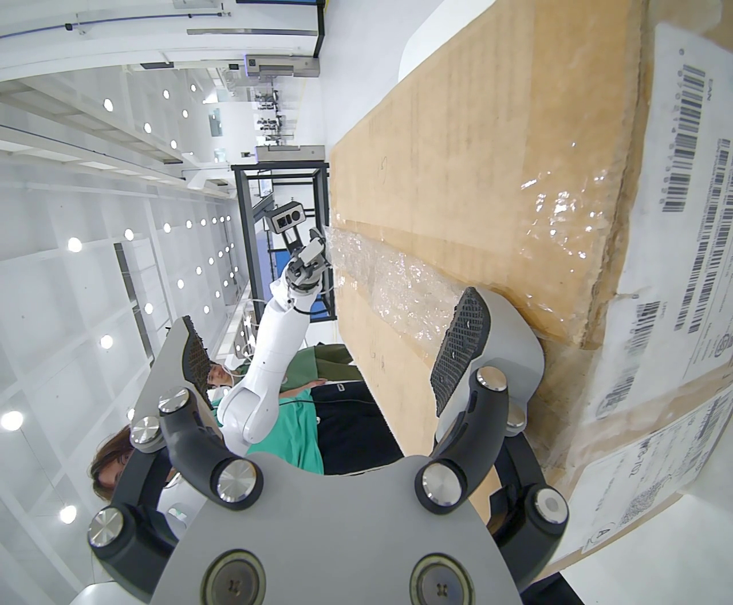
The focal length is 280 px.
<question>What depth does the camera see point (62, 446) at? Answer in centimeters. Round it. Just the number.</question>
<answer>280</answer>
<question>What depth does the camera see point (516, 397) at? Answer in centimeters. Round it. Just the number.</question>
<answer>8</answer>
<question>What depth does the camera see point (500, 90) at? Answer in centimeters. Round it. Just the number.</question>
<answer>8</answer>
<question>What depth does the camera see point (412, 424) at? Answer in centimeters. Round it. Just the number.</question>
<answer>19</answer>
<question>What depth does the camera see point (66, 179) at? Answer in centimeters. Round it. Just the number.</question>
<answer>323</answer>
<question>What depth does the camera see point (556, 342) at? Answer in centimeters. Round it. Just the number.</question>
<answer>8</answer>
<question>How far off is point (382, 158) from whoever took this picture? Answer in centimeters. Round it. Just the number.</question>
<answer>17</answer>
